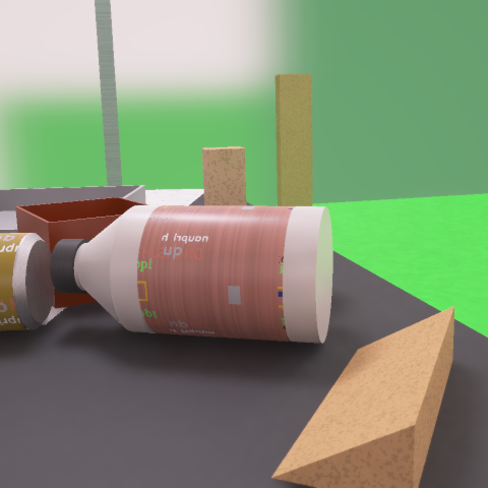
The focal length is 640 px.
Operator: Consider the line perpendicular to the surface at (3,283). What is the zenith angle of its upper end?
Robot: 77°
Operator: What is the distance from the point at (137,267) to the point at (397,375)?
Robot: 13 cm
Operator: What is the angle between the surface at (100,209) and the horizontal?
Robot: 90°
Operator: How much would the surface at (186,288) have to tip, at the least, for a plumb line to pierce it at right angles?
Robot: 89°
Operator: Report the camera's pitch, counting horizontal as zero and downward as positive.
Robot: 11°
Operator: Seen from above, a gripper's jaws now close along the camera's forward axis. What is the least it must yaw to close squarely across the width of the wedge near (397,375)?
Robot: 67°
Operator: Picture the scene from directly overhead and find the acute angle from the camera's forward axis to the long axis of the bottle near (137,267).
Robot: 76°
